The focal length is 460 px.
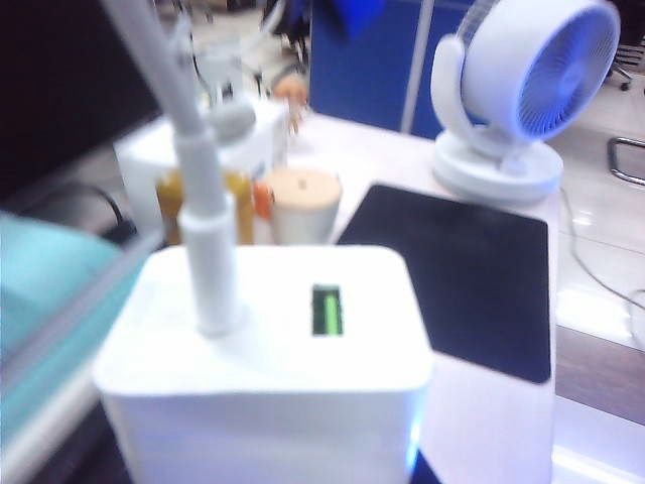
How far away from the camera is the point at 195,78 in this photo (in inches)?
26.71

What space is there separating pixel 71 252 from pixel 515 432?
429 mm

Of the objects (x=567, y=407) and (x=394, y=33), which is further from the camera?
(x=394, y=33)

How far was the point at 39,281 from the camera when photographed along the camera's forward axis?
0.382 metres

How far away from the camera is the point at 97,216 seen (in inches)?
23.06

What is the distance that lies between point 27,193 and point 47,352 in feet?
0.384

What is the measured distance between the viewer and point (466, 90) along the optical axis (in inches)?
26.04

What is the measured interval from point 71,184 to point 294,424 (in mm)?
628

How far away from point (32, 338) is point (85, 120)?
17.3cm

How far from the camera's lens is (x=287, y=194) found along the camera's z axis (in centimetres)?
55.3

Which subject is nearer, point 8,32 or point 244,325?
point 244,325

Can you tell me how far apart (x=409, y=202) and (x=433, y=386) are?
0.328 m

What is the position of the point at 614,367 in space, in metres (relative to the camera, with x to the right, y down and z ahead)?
(0.884, 0.388, 1.435)

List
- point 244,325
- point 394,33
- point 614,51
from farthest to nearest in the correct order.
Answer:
point 394,33 > point 614,51 > point 244,325

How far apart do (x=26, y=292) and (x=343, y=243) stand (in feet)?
1.164

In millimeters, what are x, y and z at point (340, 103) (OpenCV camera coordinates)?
(47, -732, 2394)

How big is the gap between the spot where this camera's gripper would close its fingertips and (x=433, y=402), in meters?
0.367

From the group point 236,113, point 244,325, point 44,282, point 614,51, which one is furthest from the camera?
point 614,51

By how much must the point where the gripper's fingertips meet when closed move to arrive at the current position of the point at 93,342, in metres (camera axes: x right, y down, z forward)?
(-0.176, 0.039, 0.263)

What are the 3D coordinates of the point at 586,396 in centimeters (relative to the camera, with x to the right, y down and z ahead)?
(74.5, 44.9, 134.4)

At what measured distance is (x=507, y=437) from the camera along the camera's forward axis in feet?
1.333

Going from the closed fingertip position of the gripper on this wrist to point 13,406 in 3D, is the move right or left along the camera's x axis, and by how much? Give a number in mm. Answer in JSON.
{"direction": "left", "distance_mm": 197}

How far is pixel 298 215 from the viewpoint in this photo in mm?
549

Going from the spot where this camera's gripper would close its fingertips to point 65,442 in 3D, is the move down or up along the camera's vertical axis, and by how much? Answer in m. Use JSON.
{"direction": "down", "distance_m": 0.104}

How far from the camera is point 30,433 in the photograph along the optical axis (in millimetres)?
308

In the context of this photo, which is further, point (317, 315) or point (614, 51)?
point (614, 51)

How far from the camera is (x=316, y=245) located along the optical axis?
0.593 m
